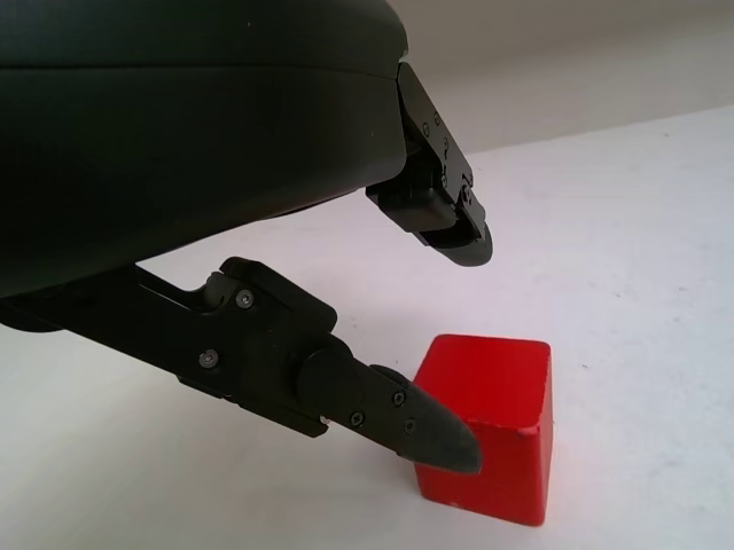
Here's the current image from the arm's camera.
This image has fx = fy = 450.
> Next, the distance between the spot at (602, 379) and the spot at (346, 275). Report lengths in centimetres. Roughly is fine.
That's roughly 20 centimetres.
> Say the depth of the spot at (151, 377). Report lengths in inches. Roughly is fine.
12 inches or so.
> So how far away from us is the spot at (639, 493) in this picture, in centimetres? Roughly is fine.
16 centimetres from the camera.
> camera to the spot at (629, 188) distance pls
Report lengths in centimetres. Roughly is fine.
It's about 36 centimetres away.
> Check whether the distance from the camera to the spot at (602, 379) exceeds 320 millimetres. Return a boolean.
False
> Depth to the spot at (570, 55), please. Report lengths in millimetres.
It's about 443 millimetres away.
